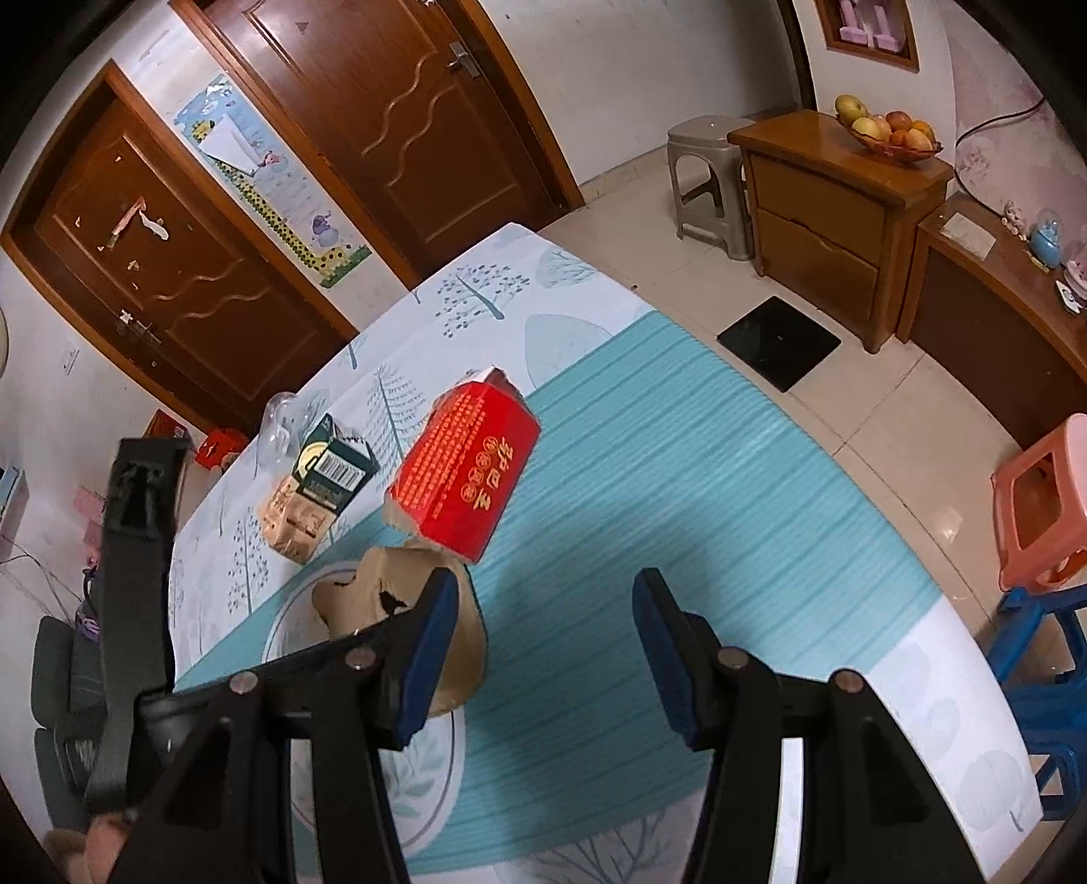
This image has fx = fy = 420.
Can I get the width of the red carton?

Roughly 56 mm.

